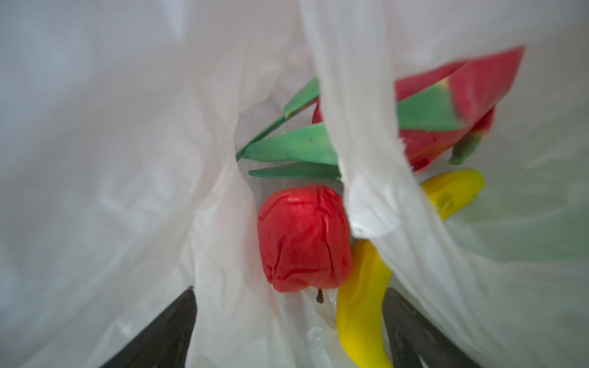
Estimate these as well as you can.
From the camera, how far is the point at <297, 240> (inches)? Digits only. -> 4.9
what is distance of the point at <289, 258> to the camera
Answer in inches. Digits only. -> 4.9
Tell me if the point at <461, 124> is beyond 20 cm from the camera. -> no
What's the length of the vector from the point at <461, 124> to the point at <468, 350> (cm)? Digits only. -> 13.3
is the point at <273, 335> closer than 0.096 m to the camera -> no
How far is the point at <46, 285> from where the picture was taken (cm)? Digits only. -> 20.8
